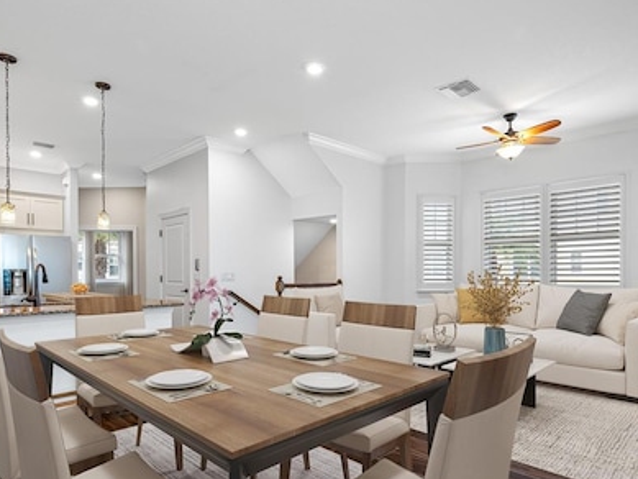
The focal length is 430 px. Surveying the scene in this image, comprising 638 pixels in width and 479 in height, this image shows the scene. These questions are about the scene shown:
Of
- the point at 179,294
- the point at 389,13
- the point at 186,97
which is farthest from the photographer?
the point at 179,294

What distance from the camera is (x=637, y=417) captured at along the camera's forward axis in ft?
10.9

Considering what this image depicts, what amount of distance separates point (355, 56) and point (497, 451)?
3048mm

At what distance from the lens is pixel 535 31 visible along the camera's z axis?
3041 mm

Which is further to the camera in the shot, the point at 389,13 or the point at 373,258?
the point at 373,258

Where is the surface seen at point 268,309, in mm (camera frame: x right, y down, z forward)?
(-335, 467, 2826)

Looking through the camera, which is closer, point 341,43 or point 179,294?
point 341,43

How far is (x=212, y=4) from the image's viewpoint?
2708 millimetres

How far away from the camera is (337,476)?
2390mm

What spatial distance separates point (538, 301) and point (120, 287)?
704 centimetres

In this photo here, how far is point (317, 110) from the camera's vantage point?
14.9 feet

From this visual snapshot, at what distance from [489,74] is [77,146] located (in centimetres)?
499

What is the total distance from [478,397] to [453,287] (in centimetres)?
569

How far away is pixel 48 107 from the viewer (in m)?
4.35

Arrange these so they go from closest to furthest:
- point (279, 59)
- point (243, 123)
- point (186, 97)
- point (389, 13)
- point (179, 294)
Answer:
point (389, 13)
point (279, 59)
point (186, 97)
point (243, 123)
point (179, 294)

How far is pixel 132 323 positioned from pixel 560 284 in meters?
4.97

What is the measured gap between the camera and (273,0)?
267cm

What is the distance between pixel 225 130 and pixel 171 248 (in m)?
2.02

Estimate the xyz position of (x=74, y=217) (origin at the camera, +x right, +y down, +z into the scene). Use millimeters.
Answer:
(-3773, -317, 6775)

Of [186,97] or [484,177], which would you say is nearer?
[186,97]

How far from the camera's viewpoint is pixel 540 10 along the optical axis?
2.79 meters

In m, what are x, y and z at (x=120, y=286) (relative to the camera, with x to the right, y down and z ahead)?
(-3.73, 0.90, 8.12)

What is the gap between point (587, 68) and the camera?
360 cm
